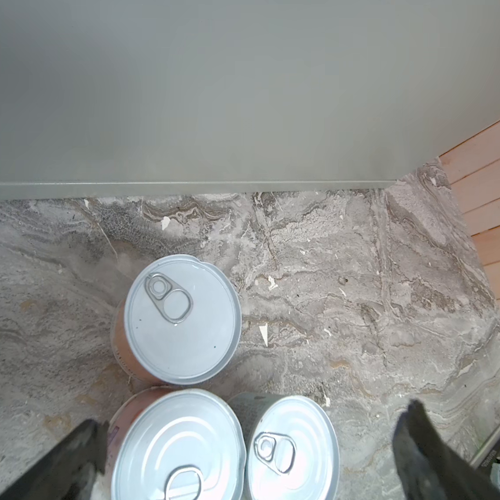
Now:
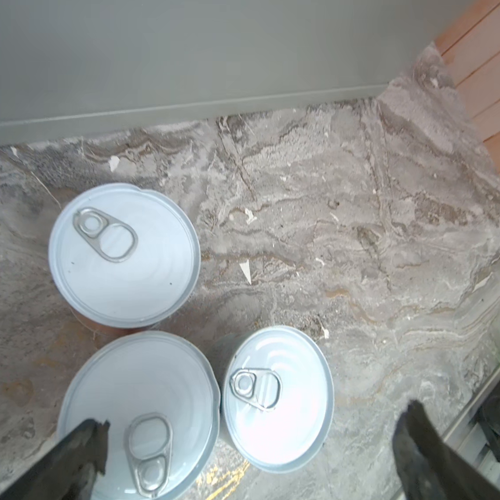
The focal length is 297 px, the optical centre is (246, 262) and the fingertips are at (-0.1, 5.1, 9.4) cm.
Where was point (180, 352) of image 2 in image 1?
[217, 412]
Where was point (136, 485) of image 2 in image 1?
out of view
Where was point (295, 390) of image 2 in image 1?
[307, 458]
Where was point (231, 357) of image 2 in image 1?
[257, 420]
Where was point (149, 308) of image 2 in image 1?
[196, 368]
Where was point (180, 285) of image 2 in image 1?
[221, 349]
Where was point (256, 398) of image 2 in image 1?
[274, 462]
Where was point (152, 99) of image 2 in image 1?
[203, 172]
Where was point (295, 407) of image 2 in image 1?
[306, 475]
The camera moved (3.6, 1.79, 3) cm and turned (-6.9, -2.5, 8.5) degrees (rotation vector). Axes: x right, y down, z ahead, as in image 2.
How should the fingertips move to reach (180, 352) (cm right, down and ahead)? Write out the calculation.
Same point in image 1: (217, 412)
Lens distortion: small
Corrected for the turn = (217, 412) rotated by (6.9, 2.5, -8.5) degrees = (250, 371)
Parallax in x = 250 - 180 = 70 px
Pixels from centre = 250 - 246 = 4 px
Depth = (focal length · move right - pixels from centre · move ahead) / parallax = (297 · 3.6 - 4 · 3) / 70 = (1069.2 - 12) / 70 = 1057.2 / 70 = 15.1 cm
Right of the camera ≈ -3.3 cm
Down from the camera ≈ 4.3 cm
From the fingertips = (right, down, depth) - fingertips = (-3.3, 4.3, 15.1) - (-0.1, 5.1, 9.4) = (-3.2, -0.8, 5.7) cm
Between the fingers? no
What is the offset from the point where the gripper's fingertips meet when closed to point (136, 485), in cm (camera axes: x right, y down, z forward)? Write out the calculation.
Same point in image 1: out of view, so can't triangulate
Depth ≈ 13.5 cm
Right of the camera ≈ -5.0 cm
Down from the camera ≈ 9.5 cm
From the fingertips = (right, down, depth) - fingertips = (-5.0, 9.5, 13.5) - (-0.1, 5.1, 9.4) = (-4.9, 4.4, 4.1) cm
Between the fingers? no
